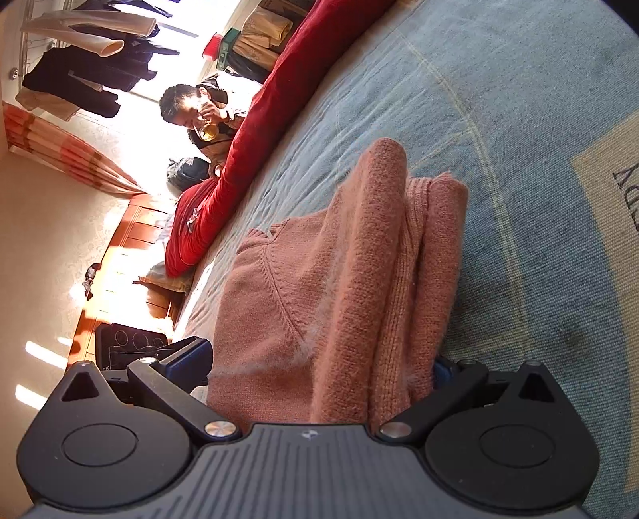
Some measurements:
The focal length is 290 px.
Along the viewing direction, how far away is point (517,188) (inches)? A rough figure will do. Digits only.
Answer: 5
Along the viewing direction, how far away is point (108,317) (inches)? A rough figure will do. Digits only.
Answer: 51
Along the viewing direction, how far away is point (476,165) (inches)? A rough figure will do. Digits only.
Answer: 7
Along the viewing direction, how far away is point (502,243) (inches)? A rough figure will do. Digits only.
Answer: 5
